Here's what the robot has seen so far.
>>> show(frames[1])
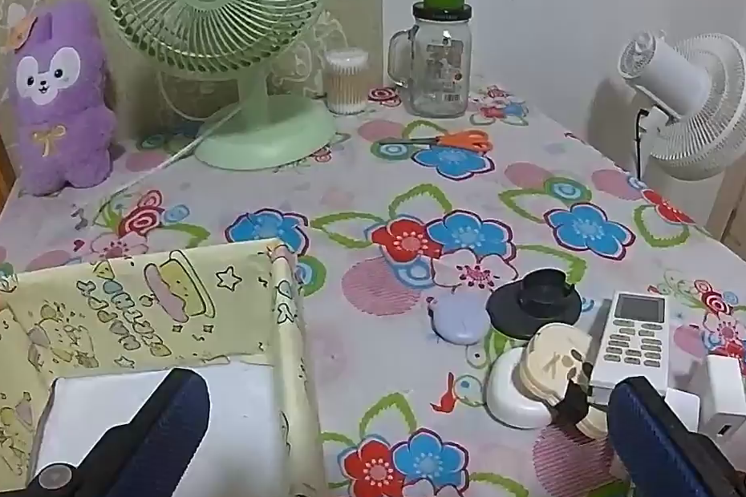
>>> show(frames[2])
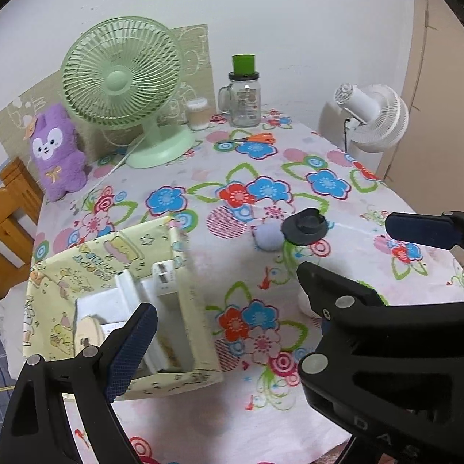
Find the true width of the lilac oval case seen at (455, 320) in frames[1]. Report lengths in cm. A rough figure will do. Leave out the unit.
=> 4
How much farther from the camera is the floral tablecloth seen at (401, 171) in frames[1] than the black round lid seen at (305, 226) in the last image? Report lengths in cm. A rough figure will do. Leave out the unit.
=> 21
